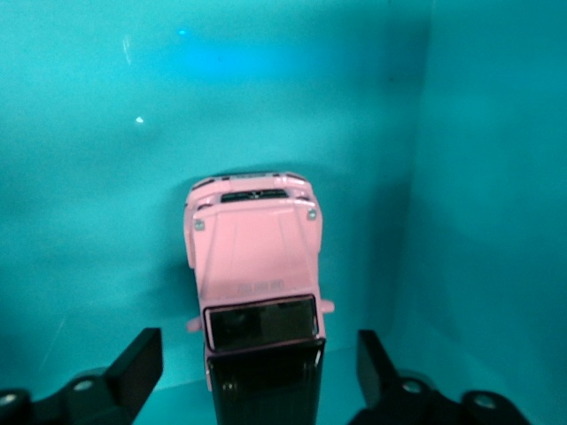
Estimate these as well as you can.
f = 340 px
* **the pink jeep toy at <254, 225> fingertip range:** 6.3 cm.
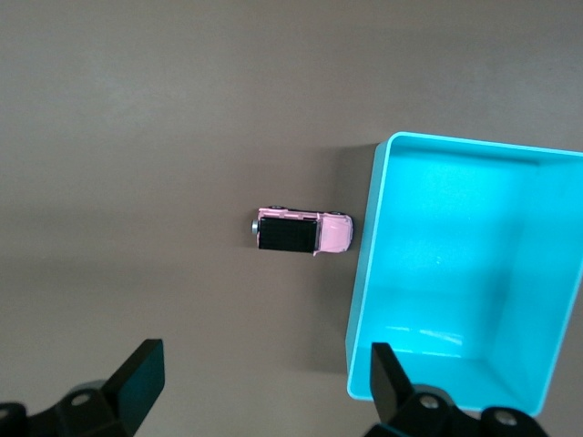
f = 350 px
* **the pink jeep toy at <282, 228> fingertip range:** 28.7 cm.
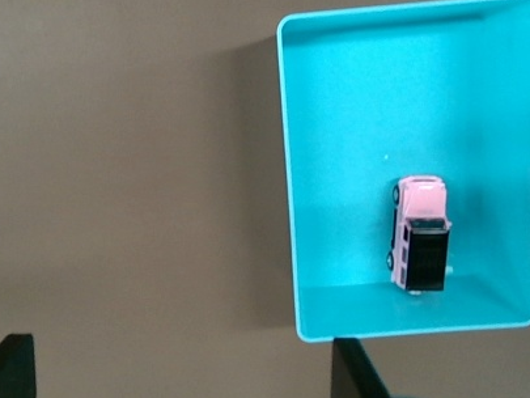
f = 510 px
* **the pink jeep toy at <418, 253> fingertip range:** 44.5 cm.
